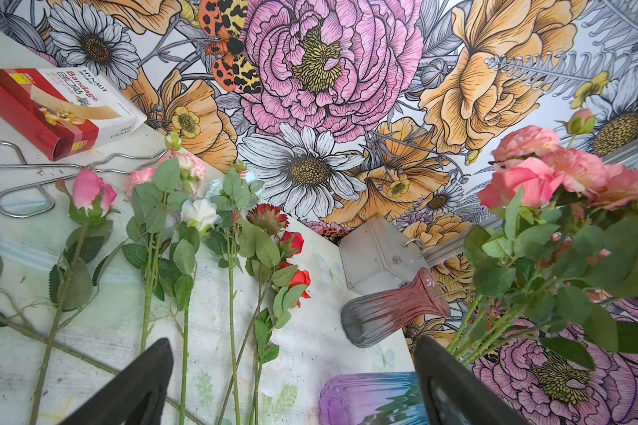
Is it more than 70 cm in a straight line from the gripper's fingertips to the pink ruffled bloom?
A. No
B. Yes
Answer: A. No
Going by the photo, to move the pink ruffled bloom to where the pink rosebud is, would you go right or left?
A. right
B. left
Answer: B. left
